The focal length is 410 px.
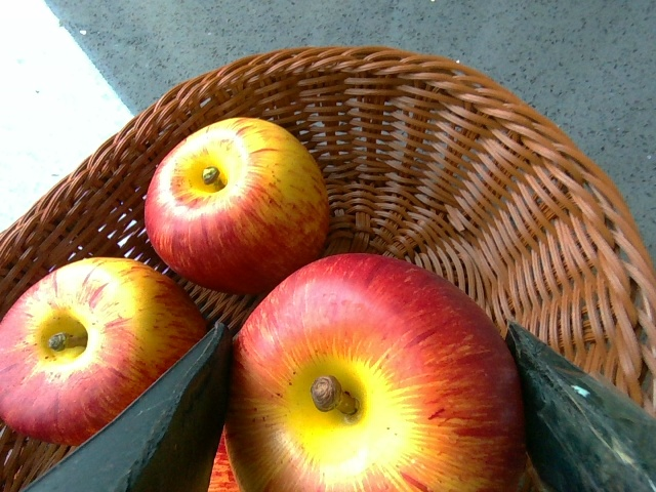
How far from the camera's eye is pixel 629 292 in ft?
0.448

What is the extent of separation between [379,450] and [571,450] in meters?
0.034

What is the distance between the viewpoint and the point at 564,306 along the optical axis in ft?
0.520

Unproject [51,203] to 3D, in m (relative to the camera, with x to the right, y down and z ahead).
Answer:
(-0.117, -0.020, 0.172)

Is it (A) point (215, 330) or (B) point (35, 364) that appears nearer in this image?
(A) point (215, 330)

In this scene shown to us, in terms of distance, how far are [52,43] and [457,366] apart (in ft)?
1.215

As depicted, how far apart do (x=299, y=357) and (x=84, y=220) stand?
147 millimetres

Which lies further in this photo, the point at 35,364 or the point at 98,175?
the point at 98,175

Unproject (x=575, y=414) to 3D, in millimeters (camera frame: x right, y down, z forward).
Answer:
(44, 29, 71)

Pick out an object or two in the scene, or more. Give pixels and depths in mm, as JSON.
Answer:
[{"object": "red-and-yellow apple", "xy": [374, 378], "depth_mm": 81}, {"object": "wicker basket", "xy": [482, 186], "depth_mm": 191}]

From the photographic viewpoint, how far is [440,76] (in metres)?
0.178

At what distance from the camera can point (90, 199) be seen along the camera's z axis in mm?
184

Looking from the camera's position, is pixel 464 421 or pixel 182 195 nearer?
pixel 464 421

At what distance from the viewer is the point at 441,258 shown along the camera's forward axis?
0.672 feet

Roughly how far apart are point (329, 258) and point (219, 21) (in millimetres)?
278

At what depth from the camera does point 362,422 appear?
8.1 cm

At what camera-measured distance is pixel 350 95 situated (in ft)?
0.644

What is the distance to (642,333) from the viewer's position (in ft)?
0.439
